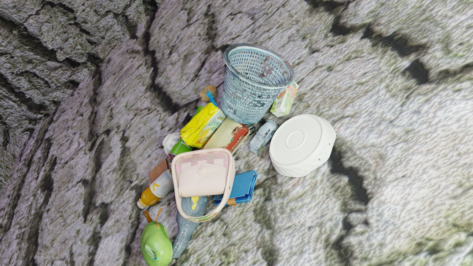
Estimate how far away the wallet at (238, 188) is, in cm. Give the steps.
Edges: (214, 195), (254, 186)
Physical size ≈ 12.6 cm
Size in the image = √((254 - 214)² + (195 - 186)²) = 41 px
Focal length ≈ 340 px
Distance = focal length · physical size / size in the image = 340 · 12.6 / 41 = 104.5 cm
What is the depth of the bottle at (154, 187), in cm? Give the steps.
Edges: (137, 206), (172, 176)
Physical size ≈ 17.0 cm
Size in the image = √((172 - 137)² + (206 - 176)²) = 46 px
Distance = focal length · physical size / size in the image = 340 · 17.0 / 46 = 125.7 cm
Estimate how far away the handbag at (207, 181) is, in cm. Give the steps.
Edges: (203, 149), (202, 221)
Physical size ≈ 21.6 cm
Size in the image = √((203 - 202)² + (221 - 149)²) = 72 px
Distance = focal length · physical size / size in the image = 340 · 21.6 / 72 = 102.0 cm
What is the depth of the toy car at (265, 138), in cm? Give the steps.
Edges: (273, 121), (252, 152)
Physical size ≈ 12.1 cm
Size in the image = √((273 - 252)² + (152 - 121)²) = 37 px
Distance = focal length · physical size / size in the image = 340 · 12.1 / 37 = 111.2 cm
